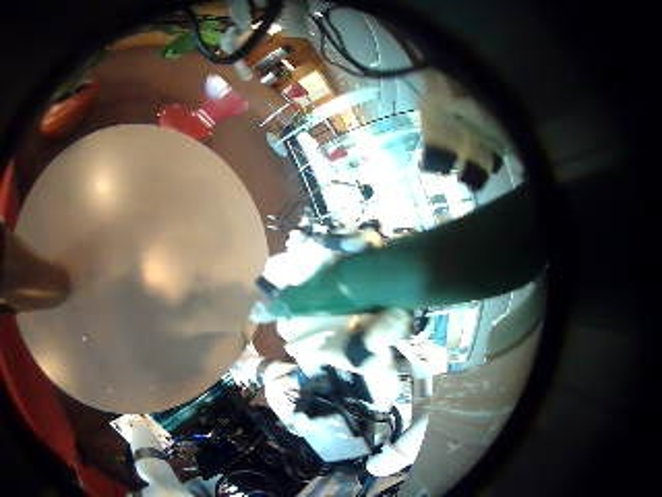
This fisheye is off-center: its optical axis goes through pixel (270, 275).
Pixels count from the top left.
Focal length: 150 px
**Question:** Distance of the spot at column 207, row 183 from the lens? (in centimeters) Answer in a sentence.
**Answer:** In this image, the depth of the spot at column 207, row 183 is roughly 46.8 centimeters.

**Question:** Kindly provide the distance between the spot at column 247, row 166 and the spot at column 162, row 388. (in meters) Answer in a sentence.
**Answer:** The distance separating the spot at column 247, row 166 and the spot at column 162, row 388 is roughly 2.242 meters.

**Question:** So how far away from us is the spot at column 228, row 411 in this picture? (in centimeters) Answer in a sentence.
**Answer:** Relative to the camera, the spot at column 228, row 411 sits at a depth of 44.5 centimeters.

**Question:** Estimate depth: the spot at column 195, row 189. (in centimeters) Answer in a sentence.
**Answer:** From the viewpoint of this photo, the spot at column 195, row 189 is 43.3 centimeters away.

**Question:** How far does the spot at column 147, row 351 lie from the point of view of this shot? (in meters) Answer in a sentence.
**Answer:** From the lens, the spot at column 147, row 351 is about 0.288 meters away.

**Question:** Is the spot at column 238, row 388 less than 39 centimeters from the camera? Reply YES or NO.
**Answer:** NO

